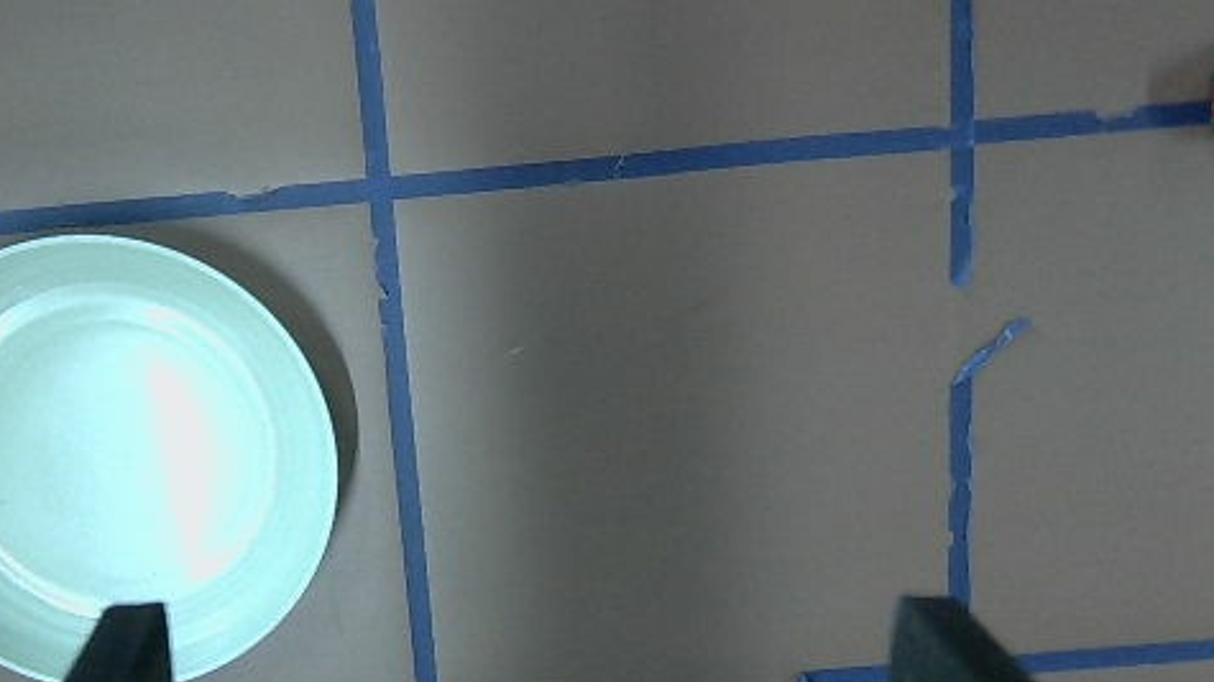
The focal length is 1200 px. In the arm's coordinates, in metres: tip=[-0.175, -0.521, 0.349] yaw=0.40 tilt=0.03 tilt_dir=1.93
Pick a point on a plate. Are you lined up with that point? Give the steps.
Plate: pixel (100, 425)
Where the gripper would land: (487, 286)
Offset right in the picture ≈ -0.165 m
Offset up in the picture ≈ -0.057 m
Picture right, in the arm's axes = (cos(yaw), sin(yaw)) = (cos(0.40), sin(0.40)) = (0.921, 0.389)
Picture up, in the arm's axes = (-sin(yaw), cos(yaw)) = (-0.389, 0.921)
Move = offset right × picture right + offset up × picture up = -0.165 × (0.921, 0.389) + (-0.057) × (-0.389, 0.921) = (-0.130, -0.117) m
New position = tip + move = (-0.175, -0.521) + (-0.130, -0.117) = (-0.305, -0.638) m
Length of the move = √((-0.130)² + (-0.117)²) = 0.175 m
Lined up (within 0.02 m)? 0.175 ≥ 0.02, so no
